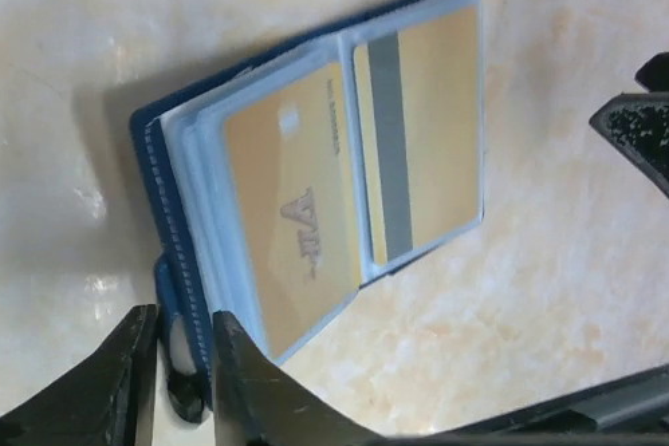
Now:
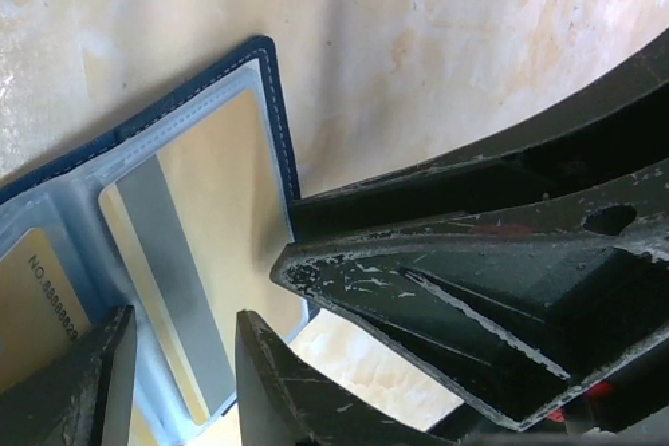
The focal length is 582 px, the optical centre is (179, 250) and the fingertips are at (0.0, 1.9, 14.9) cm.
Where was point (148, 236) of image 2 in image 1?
[378, 92]
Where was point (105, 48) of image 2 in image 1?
out of view
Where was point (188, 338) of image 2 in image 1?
[387, 190]
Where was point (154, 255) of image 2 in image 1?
[379, 109]
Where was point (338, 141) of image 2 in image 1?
[500, 86]
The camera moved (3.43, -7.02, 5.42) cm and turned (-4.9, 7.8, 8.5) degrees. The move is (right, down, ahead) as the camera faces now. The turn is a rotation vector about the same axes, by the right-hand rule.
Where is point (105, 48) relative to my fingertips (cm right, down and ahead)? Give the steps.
Match in image 1: out of view, so can't triangulate
Depth ≈ 13.0 cm
Right of the camera = (x - centre x) · depth / focal length = (105 - 179) · 13.0 / 582 = -1.7 cm
Down from the camera = (y - centre y) · depth / focal length = (48 - 250) · 13.0 / 582 = -4.5 cm
From the fingertips = (right, down, depth) - fingertips = (-1.7, -4.5, 13.0) - (0.0, 1.9, 14.9) = (-1.7, -6.4, -1.9) cm
Is that point where the fingertips would close? no
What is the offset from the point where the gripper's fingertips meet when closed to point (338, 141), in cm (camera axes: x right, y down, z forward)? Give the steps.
Match in image 1: (500, 86)
Lens distortion: small
Corrected for the turn = (500, 86) rotated by (4.9, -7.8, -8.5) degrees = (382, 4)
Parallax in y = 4 - 141 = -137 px
Pixels from centre = 4 - 250 = -246 px
Depth = (focal length · move down - pixels from centre · move ahead) / parallax = (582 · (-7.02) - (-246) · 5.42) / (-137) = (-4085.64 - (-1333.32)) / (-137) = -2752.32 / (-137) = 20.1 cm
Right of the camera = (x - centre x) · depth / focal length = (338 - 179) · 20.1 / 582 = 5.5 cm
Down from the camera = (y - centre y) · depth / focal length = (141 - 250) · 20.1 / 582 = -3.8 cm
From the fingertips = (right, down, depth) - fingertips = (5.5, -3.8, 20.1) - (0.0, 1.9, 14.9) = (5.5, -5.7, 5.2) cm
Is that point where the fingertips would close? no
